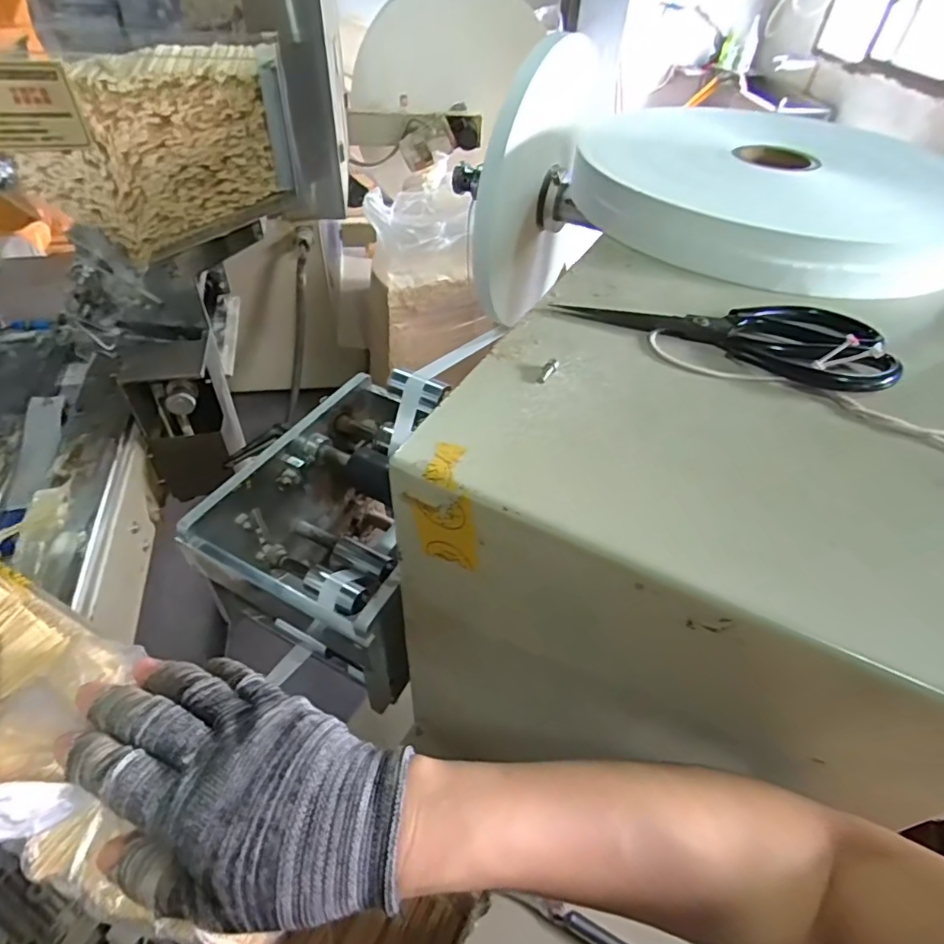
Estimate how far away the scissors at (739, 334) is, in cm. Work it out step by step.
Edges: (557, 305), (890, 387)
True size across the view ≈ 26.8 cm
Apparent size = sqrt((890 - 557)^2 + (387 - 305)^2) = 343 px
Focal length ≈ 550 px
Distance = focal length * true size / apparent size = 550 * 26.8 / 343 = 43.0 cm
